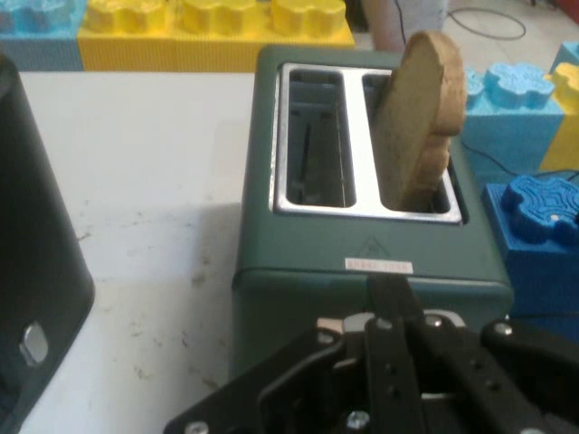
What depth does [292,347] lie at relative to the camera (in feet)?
0.43

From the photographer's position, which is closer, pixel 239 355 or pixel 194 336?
pixel 239 355

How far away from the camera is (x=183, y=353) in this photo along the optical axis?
1.296 ft

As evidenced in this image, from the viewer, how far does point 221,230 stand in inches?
19.08

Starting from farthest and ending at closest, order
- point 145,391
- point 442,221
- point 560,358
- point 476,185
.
point 145,391 > point 476,185 > point 442,221 > point 560,358

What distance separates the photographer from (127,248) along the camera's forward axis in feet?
1.51

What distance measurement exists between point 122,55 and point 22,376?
2.051 ft

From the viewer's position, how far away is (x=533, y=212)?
2.775 ft

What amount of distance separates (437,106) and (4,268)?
23.5 cm

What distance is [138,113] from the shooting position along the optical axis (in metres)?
0.60

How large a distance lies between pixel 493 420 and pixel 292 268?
150 millimetres

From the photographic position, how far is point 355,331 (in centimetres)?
14.6

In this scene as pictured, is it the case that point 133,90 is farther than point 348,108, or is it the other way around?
point 133,90

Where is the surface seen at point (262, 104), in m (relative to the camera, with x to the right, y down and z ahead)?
(-0.017, -0.070, 0.340)

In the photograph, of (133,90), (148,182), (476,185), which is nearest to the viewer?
(476,185)

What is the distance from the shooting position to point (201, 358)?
0.39 m

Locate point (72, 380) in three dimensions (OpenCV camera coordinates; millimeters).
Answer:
(-147, 111, 374)

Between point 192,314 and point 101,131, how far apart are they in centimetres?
25.4

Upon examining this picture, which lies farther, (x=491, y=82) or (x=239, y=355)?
(x=491, y=82)

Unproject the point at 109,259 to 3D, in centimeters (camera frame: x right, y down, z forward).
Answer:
(-14.8, 3.5, 45.2)

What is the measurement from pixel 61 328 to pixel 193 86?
1.186 ft

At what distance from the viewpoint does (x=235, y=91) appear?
2.111 ft

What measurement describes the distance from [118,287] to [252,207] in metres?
0.21
